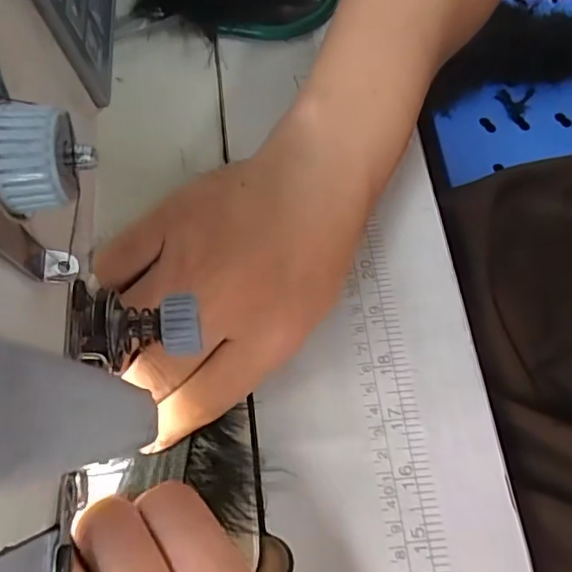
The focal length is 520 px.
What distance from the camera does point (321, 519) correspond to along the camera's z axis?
10.32 inches

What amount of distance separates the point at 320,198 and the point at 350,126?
37 mm

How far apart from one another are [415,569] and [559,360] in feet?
0.706

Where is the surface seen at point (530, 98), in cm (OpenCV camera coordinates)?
(30.1, -23.6, 65.2)

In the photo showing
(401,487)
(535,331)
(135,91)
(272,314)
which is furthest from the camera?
(535,331)

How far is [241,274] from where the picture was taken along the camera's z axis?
20.5 cm

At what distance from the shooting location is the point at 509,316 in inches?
16.33

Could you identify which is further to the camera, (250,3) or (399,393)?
(250,3)

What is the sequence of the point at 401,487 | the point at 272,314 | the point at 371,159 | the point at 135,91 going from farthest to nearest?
the point at 135,91
the point at 401,487
the point at 371,159
the point at 272,314

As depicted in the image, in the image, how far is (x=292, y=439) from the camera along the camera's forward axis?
0.880ft

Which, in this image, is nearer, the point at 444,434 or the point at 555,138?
the point at 444,434

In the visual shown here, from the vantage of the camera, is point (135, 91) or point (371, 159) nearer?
point (371, 159)

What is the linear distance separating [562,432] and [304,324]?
233 millimetres

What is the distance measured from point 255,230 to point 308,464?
12.2 centimetres

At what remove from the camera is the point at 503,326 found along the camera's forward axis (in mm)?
397

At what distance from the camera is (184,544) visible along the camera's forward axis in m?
0.190

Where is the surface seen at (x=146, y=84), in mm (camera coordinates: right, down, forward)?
(-91, -131, 316)

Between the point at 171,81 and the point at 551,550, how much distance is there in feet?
1.181

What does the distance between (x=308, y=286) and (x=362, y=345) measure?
79 millimetres

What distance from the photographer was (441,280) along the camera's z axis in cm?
29.4

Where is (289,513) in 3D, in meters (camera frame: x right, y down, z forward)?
(0.000, 0.102, 0.261)

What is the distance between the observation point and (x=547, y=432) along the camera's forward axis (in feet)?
1.198

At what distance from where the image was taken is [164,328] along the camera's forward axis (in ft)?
0.508
